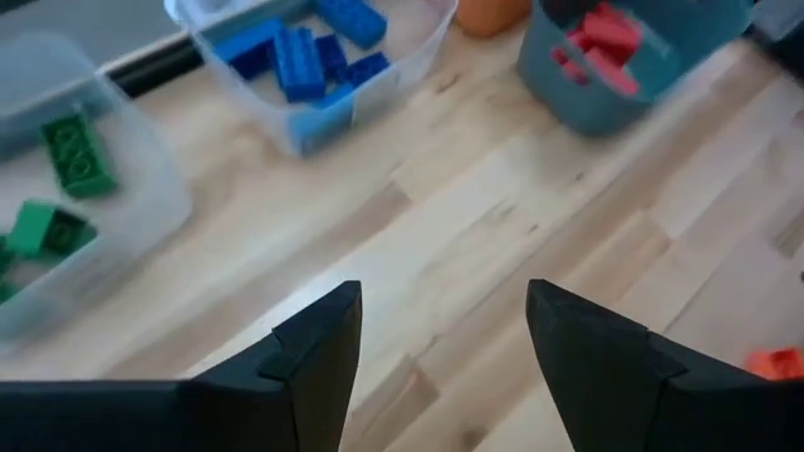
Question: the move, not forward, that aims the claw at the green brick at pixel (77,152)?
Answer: 26.5 centimeters left, 0.5 centimeters up

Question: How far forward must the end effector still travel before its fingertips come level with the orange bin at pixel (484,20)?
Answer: approximately 35.7 centimeters

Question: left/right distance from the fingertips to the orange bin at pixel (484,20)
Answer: 6.7 centimeters right

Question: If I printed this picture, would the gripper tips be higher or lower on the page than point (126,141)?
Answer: lower

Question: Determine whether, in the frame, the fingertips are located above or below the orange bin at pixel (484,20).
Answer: below

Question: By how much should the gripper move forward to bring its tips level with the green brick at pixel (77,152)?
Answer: approximately 21.5 centimeters

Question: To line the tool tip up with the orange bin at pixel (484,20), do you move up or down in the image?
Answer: up

